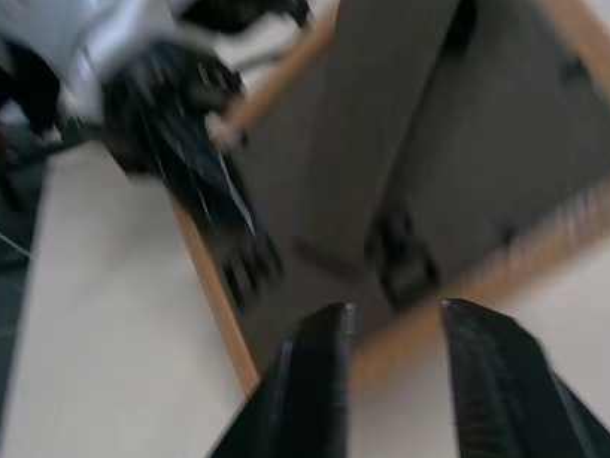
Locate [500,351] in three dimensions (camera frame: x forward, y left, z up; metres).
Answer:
(0.073, -0.025, -0.016)

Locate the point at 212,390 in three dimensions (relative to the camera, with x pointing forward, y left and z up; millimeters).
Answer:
(235, 37, -64)

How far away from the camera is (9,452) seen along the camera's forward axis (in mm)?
228

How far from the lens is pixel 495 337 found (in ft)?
0.248

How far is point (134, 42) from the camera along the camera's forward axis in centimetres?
26.1

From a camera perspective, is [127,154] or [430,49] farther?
[127,154]

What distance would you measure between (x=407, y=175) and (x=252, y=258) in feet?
0.242

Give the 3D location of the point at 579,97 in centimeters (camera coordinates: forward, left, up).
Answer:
(14.3, -6.9, 3.3)

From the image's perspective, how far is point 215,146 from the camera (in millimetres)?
239

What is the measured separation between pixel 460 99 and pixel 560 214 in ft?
0.147

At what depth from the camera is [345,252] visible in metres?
0.188

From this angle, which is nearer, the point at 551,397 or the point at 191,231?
the point at 551,397

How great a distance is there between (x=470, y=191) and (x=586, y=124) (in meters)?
0.034

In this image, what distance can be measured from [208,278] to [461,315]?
0.541ft

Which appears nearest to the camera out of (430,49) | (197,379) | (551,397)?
(551,397)

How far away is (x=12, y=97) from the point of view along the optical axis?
13.84 inches

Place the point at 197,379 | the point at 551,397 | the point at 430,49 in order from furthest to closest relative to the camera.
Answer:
1. the point at 197,379
2. the point at 430,49
3. the point at 551,397

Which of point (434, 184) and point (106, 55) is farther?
point (106, 55)

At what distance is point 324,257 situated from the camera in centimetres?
19.6

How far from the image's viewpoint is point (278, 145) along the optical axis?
22.0cm

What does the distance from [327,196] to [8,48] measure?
218 millimetres

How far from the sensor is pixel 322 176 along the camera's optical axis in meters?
0.198
